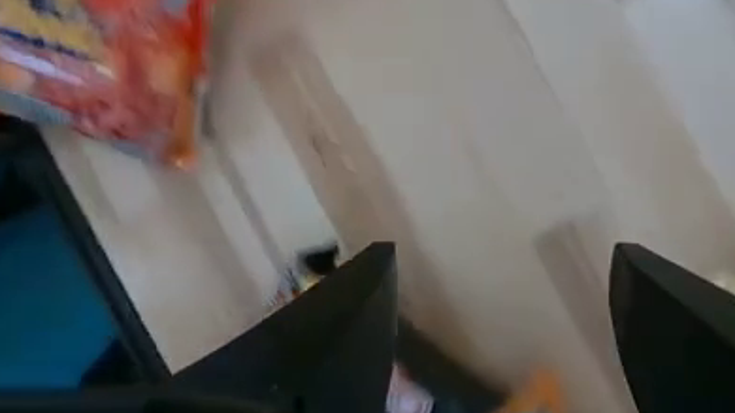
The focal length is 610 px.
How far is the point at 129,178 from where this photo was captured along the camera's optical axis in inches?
14.93

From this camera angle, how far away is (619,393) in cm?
28.7

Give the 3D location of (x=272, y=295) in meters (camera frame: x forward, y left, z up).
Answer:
(0.357, 0.051, -0.049)

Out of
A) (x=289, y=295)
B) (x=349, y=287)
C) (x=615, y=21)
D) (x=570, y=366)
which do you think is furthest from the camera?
(x=289, y=295)

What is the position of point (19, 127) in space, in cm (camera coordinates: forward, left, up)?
(37.6, 19.6, 4.6)

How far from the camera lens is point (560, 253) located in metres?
0.28

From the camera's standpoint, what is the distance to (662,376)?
82 millimetres

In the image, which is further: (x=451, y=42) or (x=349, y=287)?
(x=451, y=42)

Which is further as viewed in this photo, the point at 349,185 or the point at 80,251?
the point at 80,251

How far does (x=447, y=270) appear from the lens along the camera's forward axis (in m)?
0.31

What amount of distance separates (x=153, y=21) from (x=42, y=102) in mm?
79

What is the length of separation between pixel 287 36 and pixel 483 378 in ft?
0.66

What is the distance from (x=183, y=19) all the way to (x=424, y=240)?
0.16 meters

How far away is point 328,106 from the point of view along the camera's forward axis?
0.32 metres

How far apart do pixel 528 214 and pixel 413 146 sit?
0.07m

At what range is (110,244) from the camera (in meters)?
0.39

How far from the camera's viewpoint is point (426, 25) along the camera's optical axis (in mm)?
288

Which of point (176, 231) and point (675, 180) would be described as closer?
point (675, 180)

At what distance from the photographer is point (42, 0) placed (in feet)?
1.01

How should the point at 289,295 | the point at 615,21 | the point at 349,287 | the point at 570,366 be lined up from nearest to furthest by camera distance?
the point at 349,287 < the point at 615,21 < the point at 570,366 < the point at 289,295

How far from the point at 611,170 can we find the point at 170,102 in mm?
211

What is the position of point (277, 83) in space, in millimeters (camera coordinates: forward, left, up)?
(326, 45, 64)

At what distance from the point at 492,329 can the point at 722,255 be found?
0.376 feet
